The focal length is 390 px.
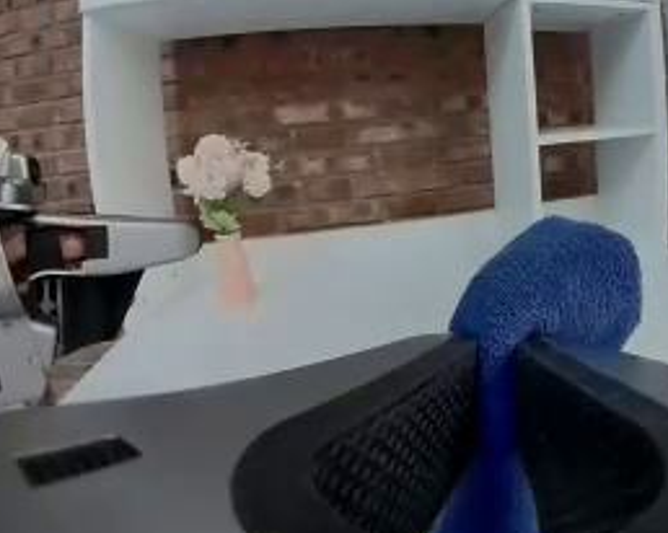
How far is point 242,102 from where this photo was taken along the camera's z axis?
865mm

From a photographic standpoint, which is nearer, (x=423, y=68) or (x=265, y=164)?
(x=265, y=164)

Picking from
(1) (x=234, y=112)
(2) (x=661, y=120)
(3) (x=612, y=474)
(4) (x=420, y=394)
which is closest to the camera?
(3) (x=612, y=474)

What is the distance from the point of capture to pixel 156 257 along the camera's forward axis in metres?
0.261

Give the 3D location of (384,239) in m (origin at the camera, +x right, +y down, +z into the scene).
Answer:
(0.105, -0.056, 0.857)

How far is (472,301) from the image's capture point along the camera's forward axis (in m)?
0.110

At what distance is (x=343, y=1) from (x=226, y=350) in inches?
22.37

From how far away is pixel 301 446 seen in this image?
7.0cm

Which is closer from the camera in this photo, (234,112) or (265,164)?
(265,164)

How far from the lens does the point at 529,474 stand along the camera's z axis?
10.3 centimetres

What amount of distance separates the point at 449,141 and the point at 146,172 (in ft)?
2.091

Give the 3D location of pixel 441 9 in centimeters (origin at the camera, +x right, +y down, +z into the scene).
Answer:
(16.3, -45.6, 58.6)

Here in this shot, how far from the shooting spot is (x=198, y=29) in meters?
0.714

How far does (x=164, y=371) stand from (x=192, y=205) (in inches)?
17.79

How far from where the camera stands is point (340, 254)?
877mm

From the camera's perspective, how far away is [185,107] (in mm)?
882

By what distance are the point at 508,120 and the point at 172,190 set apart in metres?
0.724

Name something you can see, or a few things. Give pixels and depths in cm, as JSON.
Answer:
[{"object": "cloth", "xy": [552, 278], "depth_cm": 9.9}]
